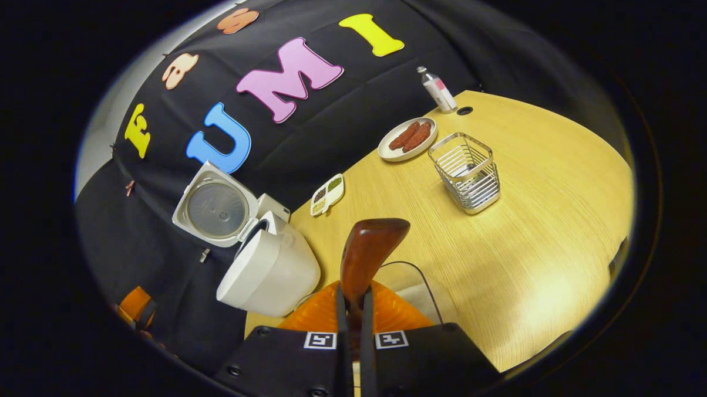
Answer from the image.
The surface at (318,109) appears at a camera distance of 66.4 cm.
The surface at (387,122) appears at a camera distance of 72.0 cm.
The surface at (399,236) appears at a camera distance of 9.2 cm.
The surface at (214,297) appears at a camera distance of 79.1 cm.
